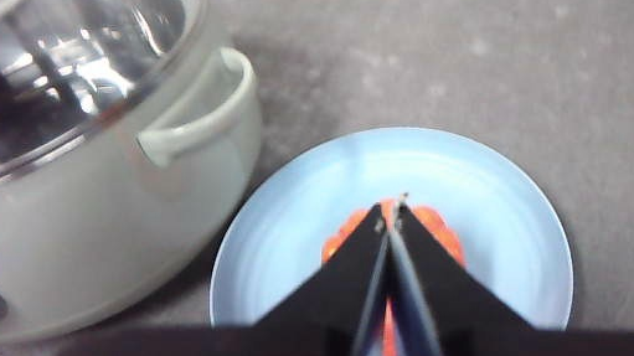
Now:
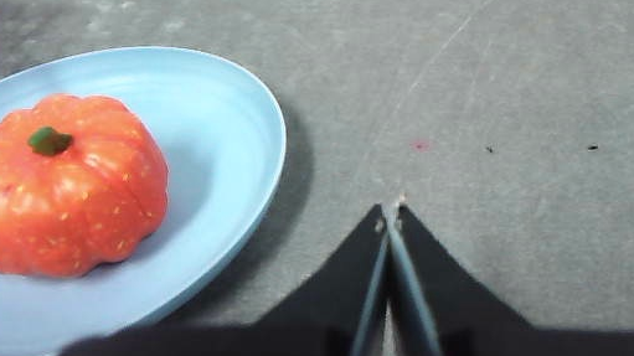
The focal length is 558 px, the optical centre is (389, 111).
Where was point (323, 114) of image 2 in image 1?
[588, 219]
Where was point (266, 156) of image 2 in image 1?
[542, 263]
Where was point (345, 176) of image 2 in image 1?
[616, 297]
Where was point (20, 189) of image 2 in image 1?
hidden
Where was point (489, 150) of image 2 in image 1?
out of view
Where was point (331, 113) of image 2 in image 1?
[596, 220]
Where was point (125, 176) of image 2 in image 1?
hidden
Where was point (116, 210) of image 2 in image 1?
hidden
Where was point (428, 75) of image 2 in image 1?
out of view
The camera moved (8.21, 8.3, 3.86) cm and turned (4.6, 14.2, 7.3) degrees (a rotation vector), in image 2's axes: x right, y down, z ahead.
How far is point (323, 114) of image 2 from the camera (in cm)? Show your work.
In image 1: (588, 219)
Lens distortion: small
Corrected for the turn = (588, 219) rotated by (-4.6, -14.2, -7.3) degrees = (458, 242)
Disparity in x = 458 - 323 = 135 px
Pixels from centre = 458 - 389 = 69 px
Depth = (focal length * move right - pixels from centre * move ahead) / disparity = (558 * 8.21 - 69 * 3.86) / 135 = (4581.18 - 266.34) / 135 = 4314.84 / 135 = 32.0 cm
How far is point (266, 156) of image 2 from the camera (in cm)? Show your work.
In image 1: (542, 263)
Lens distortion: small
Corrected for the turn = (542, 263) rotated by (-4.6, -14.2, -7.3) degrees = (423, 293)
Disparity in x = 423 - 266 = 157 px
Pixels from centre = 423 - 389 = 34 px
Depth = (focal length * move right - pixels from centre * move ahead) / disparity = (558 * 8.21 - 34 * 3.86) / 157 = (4581.18 - 131.24) / 157 = 4449.94 / 157 = 28.3 cm
